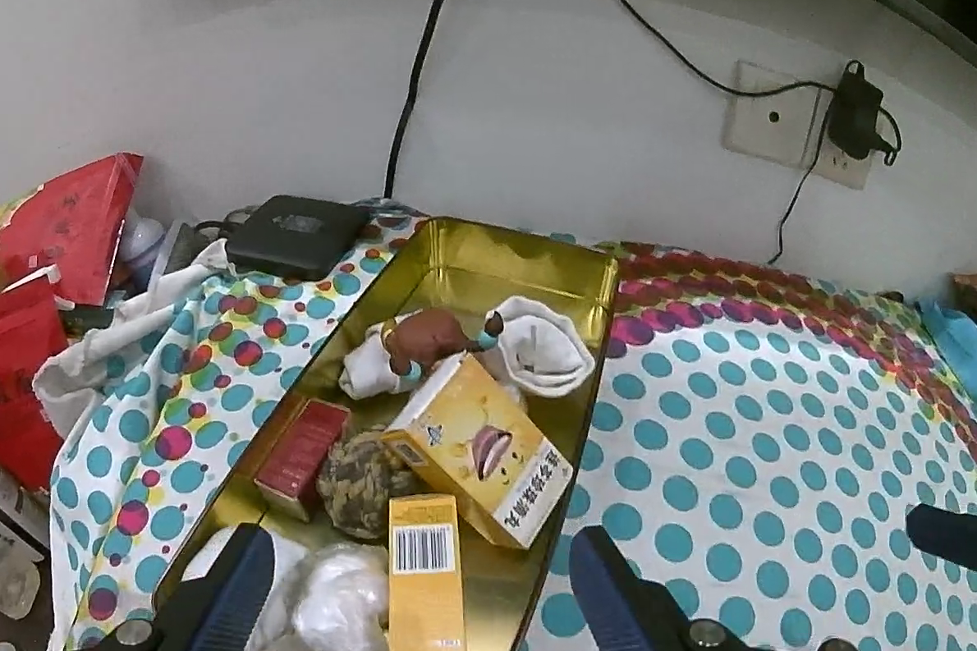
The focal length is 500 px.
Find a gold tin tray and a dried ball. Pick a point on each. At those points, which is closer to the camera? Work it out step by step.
Gold tin tray: pixel (510, 253), depth: about 36.9 cm
Dried ball: pixel (358, 482), depth: about 23.2 cm
Depths: 23.2 < 36.9
Closer: dried ball
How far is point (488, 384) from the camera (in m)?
0.231
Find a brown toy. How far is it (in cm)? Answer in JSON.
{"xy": [424, 333], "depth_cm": 27.6}
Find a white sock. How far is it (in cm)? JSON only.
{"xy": [544, 351], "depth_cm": 27.2}
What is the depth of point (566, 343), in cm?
27.1
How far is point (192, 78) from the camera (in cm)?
38.6
